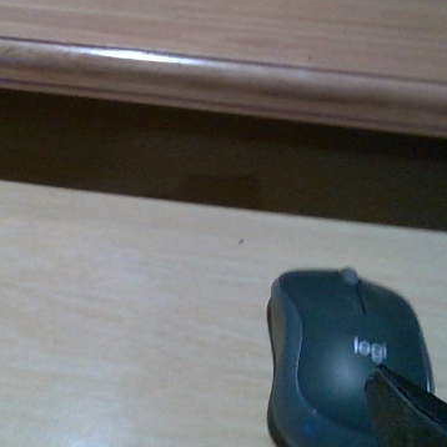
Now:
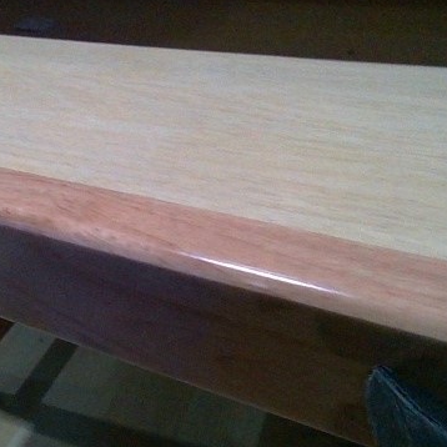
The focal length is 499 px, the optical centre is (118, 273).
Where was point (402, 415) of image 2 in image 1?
on the gripper
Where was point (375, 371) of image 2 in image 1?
on the gripper
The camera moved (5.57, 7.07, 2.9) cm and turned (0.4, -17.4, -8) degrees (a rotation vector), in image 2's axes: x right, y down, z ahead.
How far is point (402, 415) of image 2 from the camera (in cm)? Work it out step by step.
Same point in image 1: it moves with the camera, so can't triangulate
Depth by eye ~ 9.0 cm
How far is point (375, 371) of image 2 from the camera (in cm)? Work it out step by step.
Same point in image 1: it moves with the camera, so can't triangulate
Depth by eye ~ 9.9 cm
